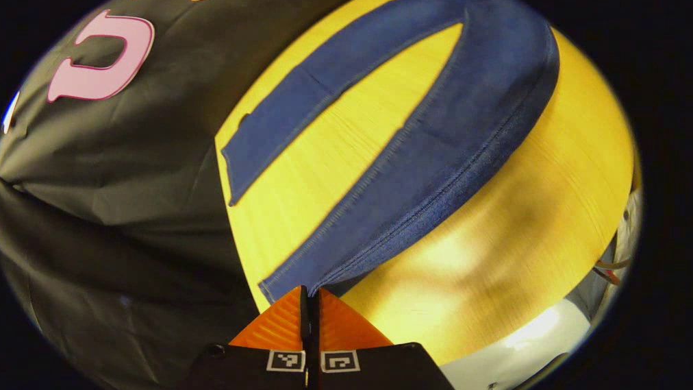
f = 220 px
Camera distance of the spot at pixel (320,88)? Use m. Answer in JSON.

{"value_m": 0.331}

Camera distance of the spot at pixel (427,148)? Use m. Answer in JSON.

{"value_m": 0.205}

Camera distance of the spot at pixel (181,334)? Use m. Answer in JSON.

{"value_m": 0.343}

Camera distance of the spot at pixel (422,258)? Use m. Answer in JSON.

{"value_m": 0.187}

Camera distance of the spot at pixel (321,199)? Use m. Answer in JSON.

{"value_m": 0.275}

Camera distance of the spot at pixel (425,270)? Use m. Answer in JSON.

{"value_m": 0.182}

